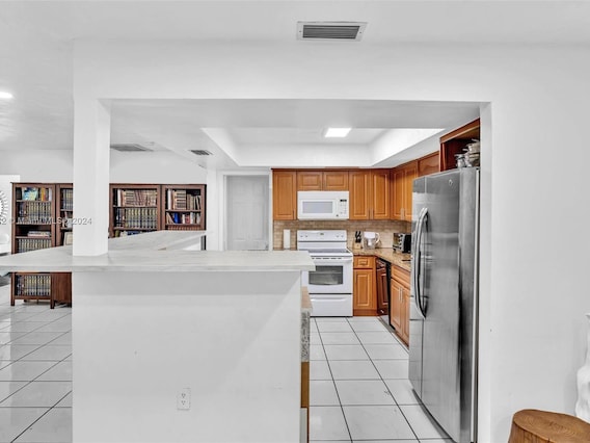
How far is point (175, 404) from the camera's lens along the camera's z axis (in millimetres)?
2166

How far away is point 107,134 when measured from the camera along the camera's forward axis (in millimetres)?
2214

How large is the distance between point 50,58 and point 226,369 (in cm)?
218

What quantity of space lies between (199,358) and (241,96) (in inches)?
59.5

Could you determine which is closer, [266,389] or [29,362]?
[266,389]

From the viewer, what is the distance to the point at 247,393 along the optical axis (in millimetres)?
2177

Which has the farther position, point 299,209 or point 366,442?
point 299,209

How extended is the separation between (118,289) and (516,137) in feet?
7.90

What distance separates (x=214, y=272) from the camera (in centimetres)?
215

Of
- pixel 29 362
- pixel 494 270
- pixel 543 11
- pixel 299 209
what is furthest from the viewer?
pixel 299 209

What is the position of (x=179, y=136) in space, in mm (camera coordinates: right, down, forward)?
(-1039, -759, 3336)

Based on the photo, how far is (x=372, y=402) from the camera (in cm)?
292

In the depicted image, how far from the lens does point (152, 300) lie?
213 centimetres

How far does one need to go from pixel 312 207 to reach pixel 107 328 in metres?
3.85

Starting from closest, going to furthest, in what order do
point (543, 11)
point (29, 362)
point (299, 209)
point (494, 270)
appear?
point (543, 11), point (494, 270), point (29, 362), point (299, 209)

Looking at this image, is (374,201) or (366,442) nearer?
(366,442)

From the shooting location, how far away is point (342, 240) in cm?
593

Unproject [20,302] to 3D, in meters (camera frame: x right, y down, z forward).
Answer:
(-4.51, 1.32, 6.08)

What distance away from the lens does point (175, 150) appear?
407 cm

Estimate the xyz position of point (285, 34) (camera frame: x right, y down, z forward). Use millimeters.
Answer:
(-53, -984, 1970)

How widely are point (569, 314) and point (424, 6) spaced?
1.84 metres

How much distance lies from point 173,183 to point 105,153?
397 centimetres

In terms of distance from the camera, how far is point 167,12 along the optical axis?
69.4 inches
